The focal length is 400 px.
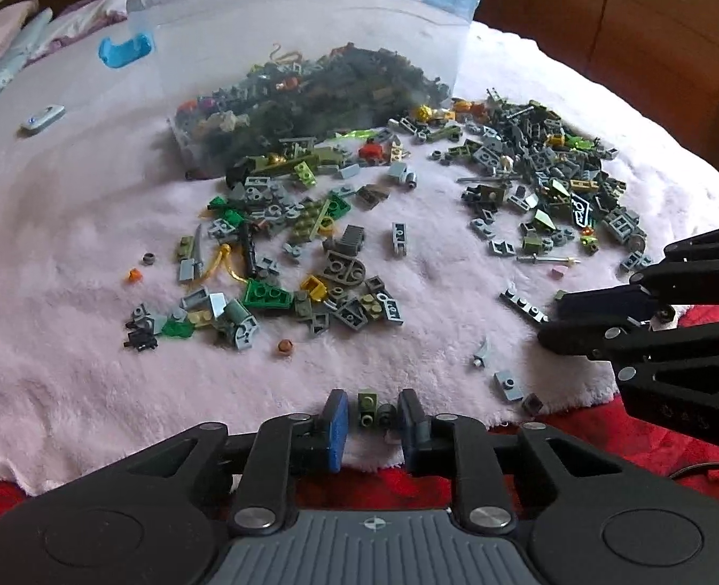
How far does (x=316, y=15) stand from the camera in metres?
0.212

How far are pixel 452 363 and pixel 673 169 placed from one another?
0.353m

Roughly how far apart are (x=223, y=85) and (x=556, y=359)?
25.5cm

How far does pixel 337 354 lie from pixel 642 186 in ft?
0.992

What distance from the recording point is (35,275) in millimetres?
209

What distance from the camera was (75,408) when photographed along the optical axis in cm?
15.5

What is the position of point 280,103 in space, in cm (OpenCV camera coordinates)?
(-5.7, -13.4, 25.8)

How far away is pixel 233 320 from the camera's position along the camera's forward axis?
188mm

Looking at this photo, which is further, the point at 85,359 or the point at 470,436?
the point at 85,359

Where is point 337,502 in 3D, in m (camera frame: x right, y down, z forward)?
(-0.009, 0.078, 0.136)

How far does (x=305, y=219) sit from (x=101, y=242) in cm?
14.2

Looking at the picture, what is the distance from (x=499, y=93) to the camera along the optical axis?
0.376 m

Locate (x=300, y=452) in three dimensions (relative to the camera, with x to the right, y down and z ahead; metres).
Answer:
(-0.015, 0.039, 0.092)

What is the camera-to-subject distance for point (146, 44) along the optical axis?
19.5cm

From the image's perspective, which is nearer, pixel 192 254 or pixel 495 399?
pixel 495 399

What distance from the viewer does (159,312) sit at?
193 mm

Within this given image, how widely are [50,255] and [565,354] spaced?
1.077 feet

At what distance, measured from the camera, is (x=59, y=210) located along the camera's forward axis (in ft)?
0.830

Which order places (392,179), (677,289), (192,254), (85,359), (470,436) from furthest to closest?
(392,179) > (192,254) > (85,359) > (677,289) > (470,436)

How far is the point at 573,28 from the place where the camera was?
1.076 m

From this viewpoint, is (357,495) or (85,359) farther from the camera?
(85,359)

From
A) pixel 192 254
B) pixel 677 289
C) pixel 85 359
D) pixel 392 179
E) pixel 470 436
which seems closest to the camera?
pixel 470 436

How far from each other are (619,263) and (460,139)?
0.163 meters
